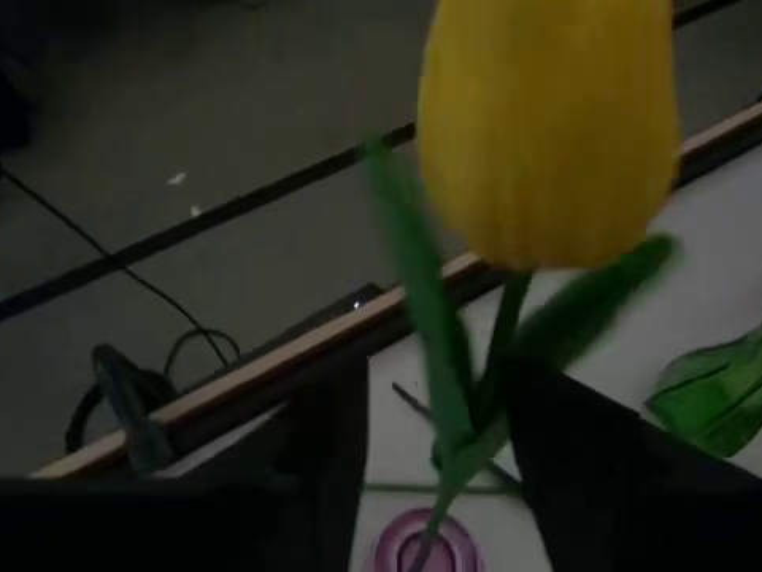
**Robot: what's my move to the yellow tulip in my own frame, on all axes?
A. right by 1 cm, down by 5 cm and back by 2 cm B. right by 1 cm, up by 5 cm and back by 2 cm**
B

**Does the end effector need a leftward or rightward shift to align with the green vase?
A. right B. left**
A

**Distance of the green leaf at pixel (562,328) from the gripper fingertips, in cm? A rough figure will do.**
3 cm

